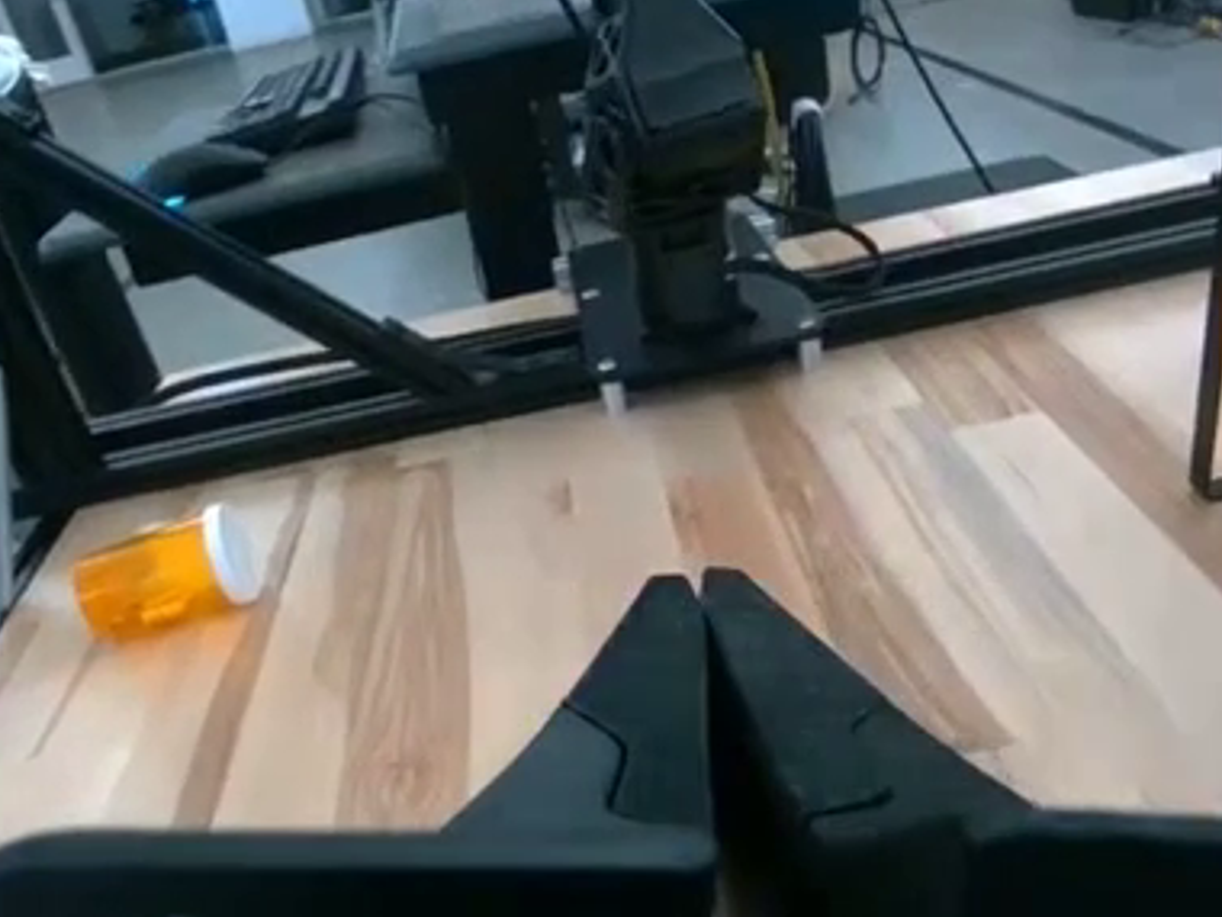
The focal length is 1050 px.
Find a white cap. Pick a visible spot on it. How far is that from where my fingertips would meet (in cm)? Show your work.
Where the fingertips would meet: pixel (684, 621), depth ≈ 10.9 cm
White cap: pixel (229, 551), depth ≈ 45.3 cm
Forward = object depth − fingertip depth = 45.3 − 10.9 = 34.4 cm
Right of the fingertips ≈ -16.4 cm
Down from the fingertips ≈ 2.9 cm
Total distance = √(forward² + right² + down²) = √(34.4² + (-16.4)² + 2.9²) = 38.2 cm
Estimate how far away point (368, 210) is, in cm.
90.4
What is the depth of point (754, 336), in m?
0.545
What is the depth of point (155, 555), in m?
0.451
